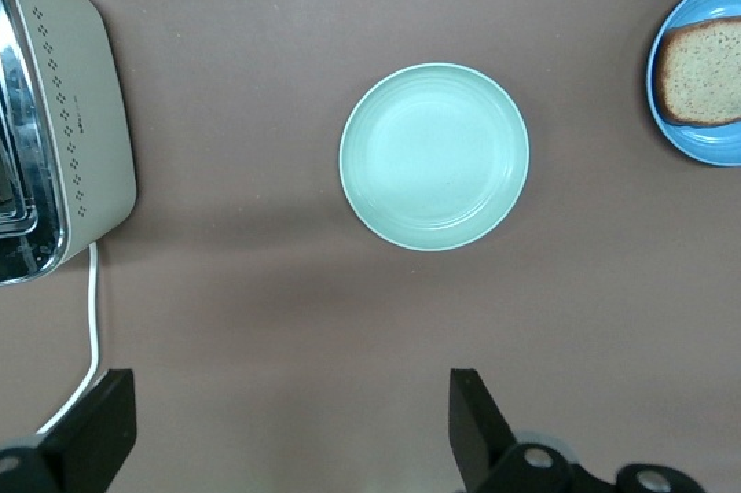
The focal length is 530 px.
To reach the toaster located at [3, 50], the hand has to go left.
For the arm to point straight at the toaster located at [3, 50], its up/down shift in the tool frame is 5.3 in up.
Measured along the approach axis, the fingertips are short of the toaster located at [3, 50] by 8.9 in.
